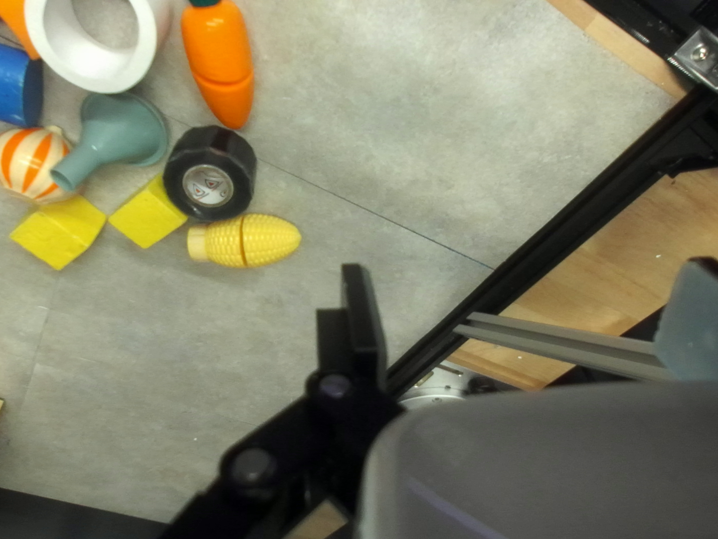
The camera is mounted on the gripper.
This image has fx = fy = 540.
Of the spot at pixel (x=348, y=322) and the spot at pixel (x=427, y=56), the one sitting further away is the spot at pixel (x=427, y=56).
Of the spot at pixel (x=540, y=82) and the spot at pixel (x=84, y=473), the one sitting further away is the spot at pixel (x=84, y=473).
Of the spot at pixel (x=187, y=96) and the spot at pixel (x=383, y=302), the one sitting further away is the spot at pixel (x=383, y=302).
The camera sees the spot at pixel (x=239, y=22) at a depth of 0.276 meters.
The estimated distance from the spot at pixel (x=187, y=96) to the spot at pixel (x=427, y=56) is 0.145 meters.
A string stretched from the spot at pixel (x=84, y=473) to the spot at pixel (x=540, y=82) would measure 0.693 meters.
